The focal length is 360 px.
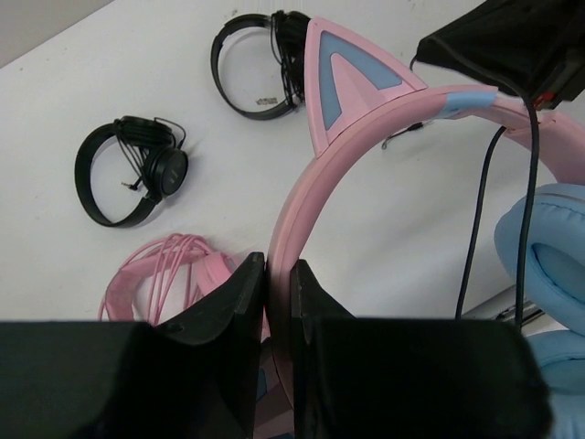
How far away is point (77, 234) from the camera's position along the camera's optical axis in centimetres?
52.1

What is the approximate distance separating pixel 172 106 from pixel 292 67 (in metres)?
0.197

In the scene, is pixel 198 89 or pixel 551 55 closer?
pixel 551 55

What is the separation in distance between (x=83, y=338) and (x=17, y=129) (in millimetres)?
698

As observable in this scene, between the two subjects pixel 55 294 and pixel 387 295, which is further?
pixel 55 294

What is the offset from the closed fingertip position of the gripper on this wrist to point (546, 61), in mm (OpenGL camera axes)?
(160, 114, -66)

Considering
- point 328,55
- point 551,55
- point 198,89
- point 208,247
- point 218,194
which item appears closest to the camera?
point 328,55

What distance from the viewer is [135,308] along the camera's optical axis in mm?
488

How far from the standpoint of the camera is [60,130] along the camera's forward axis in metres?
0.558

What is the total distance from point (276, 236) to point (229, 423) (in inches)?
2.56

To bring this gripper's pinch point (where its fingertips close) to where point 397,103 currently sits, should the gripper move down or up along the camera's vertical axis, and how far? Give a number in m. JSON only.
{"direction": "up", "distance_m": 0.059}

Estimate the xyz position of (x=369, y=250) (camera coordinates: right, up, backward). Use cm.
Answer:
(10.0, -3.5, -46.5)

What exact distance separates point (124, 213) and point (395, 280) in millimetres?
387

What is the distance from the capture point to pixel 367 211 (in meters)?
0.474

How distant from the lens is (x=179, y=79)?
54.7 cm

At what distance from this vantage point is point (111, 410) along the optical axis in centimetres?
3.2

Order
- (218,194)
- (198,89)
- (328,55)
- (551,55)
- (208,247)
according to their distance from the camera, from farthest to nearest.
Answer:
(198,89) → (218,194) → (208,247) → (551,55) → (328,55)

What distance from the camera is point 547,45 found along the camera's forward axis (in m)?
0.213

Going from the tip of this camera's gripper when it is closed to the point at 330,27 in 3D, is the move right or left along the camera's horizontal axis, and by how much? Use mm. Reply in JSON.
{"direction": "right", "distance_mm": 20}

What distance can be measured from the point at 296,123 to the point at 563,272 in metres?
0.398

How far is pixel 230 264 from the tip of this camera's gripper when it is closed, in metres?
0.267

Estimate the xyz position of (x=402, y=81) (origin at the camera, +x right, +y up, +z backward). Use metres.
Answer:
(0.040, 0.051, -0.129)

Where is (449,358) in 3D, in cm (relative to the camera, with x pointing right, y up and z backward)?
(1.4, -1.2, -3.2)

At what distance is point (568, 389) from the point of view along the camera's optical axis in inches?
6.32

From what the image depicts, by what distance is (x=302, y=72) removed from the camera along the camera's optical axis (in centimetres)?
46.3

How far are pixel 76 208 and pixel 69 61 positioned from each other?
25.0 cm

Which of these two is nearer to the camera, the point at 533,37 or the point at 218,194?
the point at 533,37
